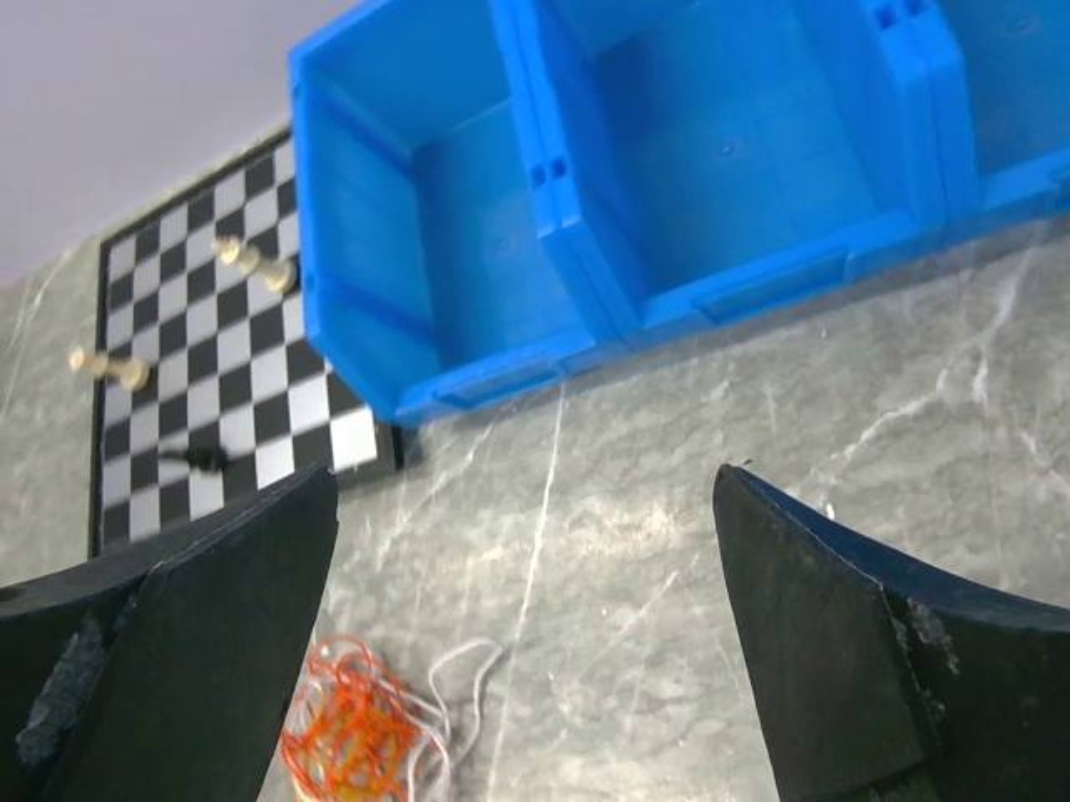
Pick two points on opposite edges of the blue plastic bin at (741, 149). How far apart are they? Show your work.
Actual size ≈ 15.8 cm
Opposite edges: (546, 178), (932, 119)
Apparent size = √((932 - 546)² + (178 - 119)²) = 390 px
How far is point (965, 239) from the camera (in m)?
0.301
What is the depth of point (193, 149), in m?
0.604
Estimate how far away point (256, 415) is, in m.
0.482
